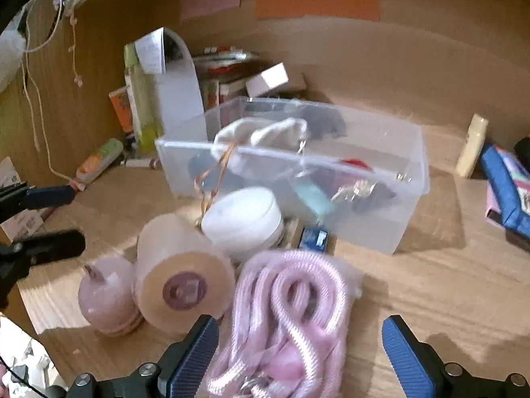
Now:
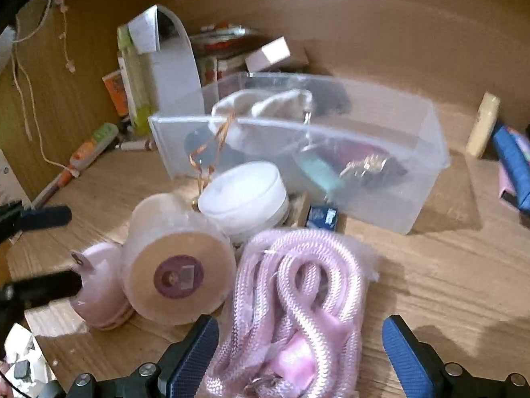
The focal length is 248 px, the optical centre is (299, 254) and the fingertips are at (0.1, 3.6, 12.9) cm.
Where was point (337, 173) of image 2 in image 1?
[328, 197]
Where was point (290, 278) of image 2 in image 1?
[282, 294]
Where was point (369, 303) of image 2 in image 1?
[353, 317]
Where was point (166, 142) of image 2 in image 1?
[171, 165]
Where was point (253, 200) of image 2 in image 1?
[252, 223]
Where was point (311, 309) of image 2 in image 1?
[300, 321]
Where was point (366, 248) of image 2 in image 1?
[352, 268]
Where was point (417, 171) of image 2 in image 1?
[404, 194]
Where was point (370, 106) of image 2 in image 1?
[364, 129]
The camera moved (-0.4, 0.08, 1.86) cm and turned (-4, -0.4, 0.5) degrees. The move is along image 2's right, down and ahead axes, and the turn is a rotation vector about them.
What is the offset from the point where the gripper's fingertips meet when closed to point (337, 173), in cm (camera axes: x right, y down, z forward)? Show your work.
Match in image 1: (328, 197)
Lens distortion: small
Corrected for the turn = (328, 197) rotated by (4, 0.4, -0.5) degrees = (330, 178)
Parallax in x = 330 - 337 = -7 px, too small to triangulate
Depth by eye ≈ 16.9 cm
Right of the camera ≈ 2.7 cm
Down from the camera ≈ -5.8 cm
Offset = (right, down, depth) - fingertips = (2.7, -5.8, 16.9) - (0.1, 3.6, 12.9) = (2.6, -9.4, 4.0) cm
Between the fingers? no
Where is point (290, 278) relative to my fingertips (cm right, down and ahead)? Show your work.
Match in image 1: (282, 294)
Lens distortion: small
Corrected for the turn = (282, 294) rotated by (4, 0.4, -0.5) degrees = (284, 277)
Parallax in x = 284 - 290 = -6 px, too small to triangulate
Depth by eye ≈ 13.6 cm
Right of the camera = (x - centre x) * depth / focal length = (290 - 299) * 13.6 / 248 = -0.5 cm
Down from the camera = (y - centre y) * depth / focal length = (278 - 254) * 13.6 / 248 = 1.3 cm
Offset = (right, down, depth) - fingertips = (-0.5, 1.3, 13.6) - (0.1, 3.6, 12.9) = (-0.6, -2.3, 0.7) cm
Between the fingers? no
